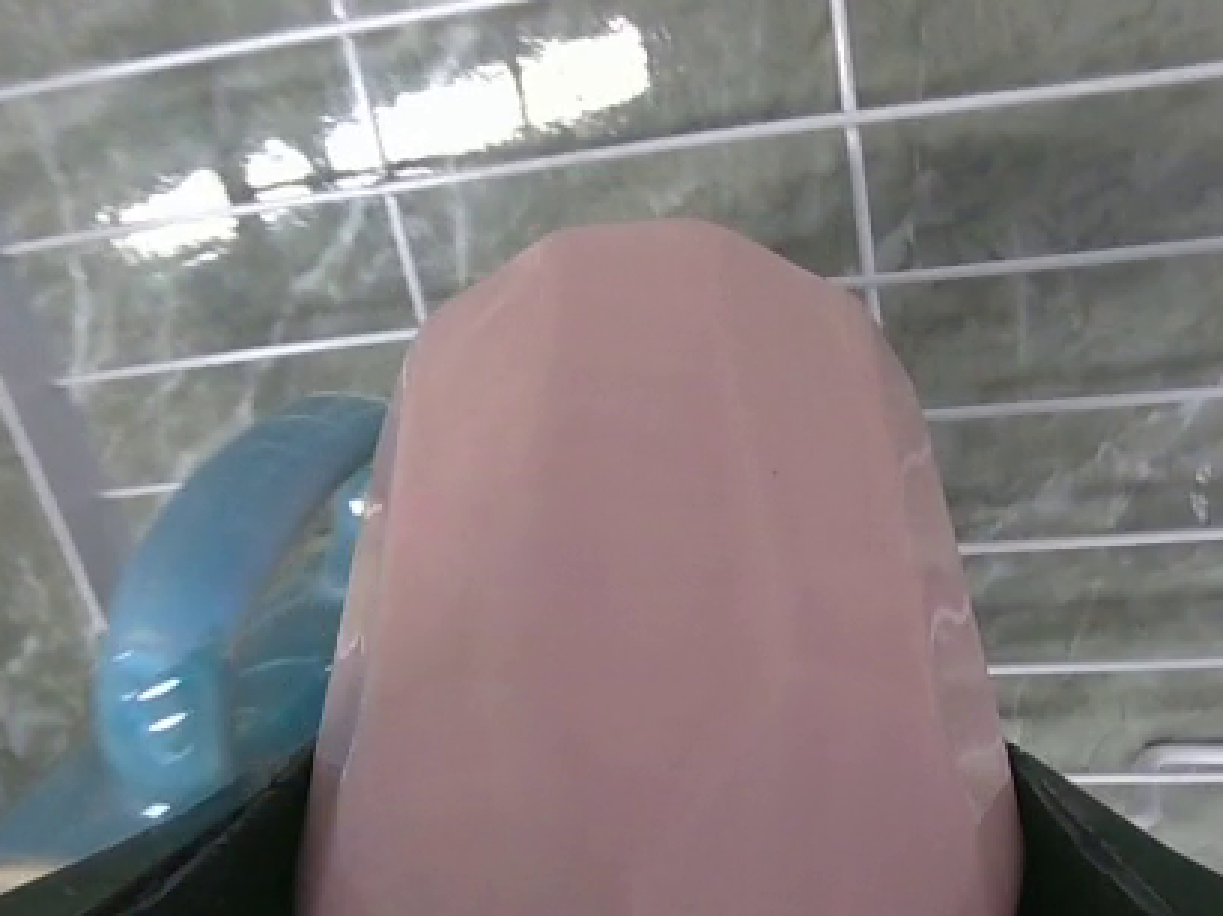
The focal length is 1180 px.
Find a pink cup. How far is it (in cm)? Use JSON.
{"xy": [660, 881], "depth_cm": 9.7}
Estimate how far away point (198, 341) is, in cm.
28.1
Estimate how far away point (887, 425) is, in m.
0.139
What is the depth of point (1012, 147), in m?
0.233
